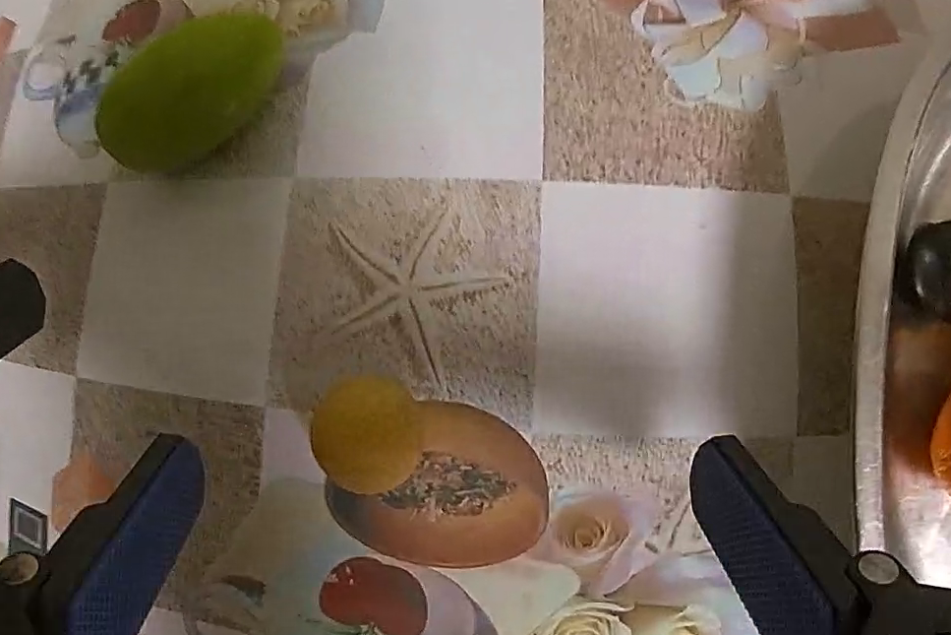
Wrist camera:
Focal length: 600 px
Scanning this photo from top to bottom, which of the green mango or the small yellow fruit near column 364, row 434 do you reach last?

The small yellow fruit.

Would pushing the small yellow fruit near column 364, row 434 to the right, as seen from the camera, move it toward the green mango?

No.

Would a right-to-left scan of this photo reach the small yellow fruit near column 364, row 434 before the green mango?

Yes.

